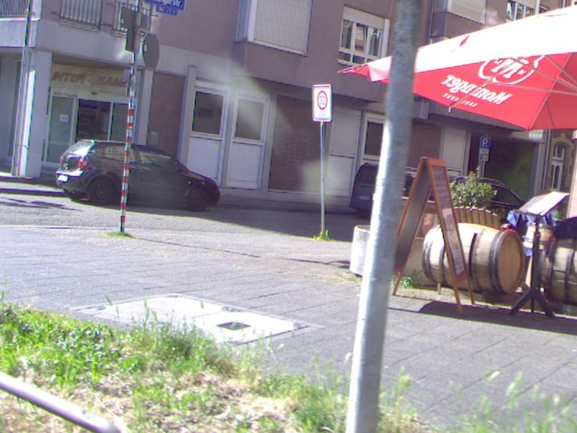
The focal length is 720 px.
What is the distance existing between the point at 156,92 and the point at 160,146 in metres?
1.53

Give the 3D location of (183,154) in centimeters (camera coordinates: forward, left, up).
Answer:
(2217, 304, 179)

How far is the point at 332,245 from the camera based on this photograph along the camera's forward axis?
44.2ft

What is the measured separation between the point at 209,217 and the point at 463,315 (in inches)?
465

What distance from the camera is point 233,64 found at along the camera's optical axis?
22635 mm

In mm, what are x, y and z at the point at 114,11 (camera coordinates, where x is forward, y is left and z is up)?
(20619, 4685, 5443)

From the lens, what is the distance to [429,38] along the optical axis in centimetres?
259

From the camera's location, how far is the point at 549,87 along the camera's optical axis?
9.17 meters

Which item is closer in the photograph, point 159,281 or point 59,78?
point 159,281

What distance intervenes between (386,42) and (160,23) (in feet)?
26.5

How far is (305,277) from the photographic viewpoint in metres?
8.12

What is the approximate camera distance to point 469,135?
2908 centimetres

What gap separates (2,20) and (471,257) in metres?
17.6

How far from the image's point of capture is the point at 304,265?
9.32 metres

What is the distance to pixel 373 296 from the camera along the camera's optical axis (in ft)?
23.1

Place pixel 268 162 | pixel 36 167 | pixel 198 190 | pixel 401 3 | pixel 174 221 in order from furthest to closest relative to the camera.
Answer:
pixel 268 162, pixel 36 167, pixel 198 190, pixel 174 221, pixel 401 3

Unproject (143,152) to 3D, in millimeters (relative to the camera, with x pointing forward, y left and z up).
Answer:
(19124, 3603, 1581)

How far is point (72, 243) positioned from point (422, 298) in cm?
546

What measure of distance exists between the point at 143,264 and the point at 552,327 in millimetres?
4748

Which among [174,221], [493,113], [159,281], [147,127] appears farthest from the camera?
[147,127]

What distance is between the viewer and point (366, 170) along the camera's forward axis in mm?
22506

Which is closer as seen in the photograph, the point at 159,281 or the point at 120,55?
the point at 159,281

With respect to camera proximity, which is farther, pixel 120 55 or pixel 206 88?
pixel 206 88
